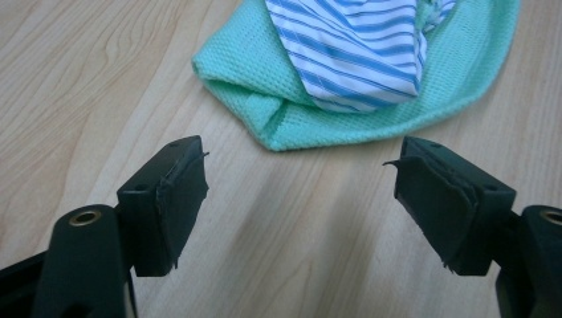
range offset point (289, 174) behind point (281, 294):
0.8 inches
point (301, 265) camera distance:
4.7 inches
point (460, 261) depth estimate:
2.9 inches
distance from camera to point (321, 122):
5.6 inches
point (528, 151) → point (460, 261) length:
3.9 inches
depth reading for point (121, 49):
6.8 inches
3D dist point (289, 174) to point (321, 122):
1.2 inches
